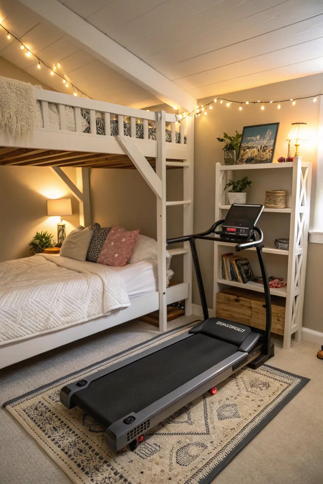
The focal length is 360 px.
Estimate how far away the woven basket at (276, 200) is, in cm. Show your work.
Edges: (264, 199), (286, 199)
Real size ≈ 18.1 cm
Apparent size = 286 - 264 = 22 px
Distance from the camera = focal length * real size / apparent size = 360 * 18.1 / 22 = 296.2 cm
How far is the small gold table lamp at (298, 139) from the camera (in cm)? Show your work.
Edges: (303, 122), (294, 156)
Real size ≈ 28.6 cm
Apparent size = sqrt((303 - 294)^2 + (156 - 122)^2) = 35 px
Distance from the camera = focal length * real size / apparent size = 360 * 28.6 / 35 = 294.2 cm
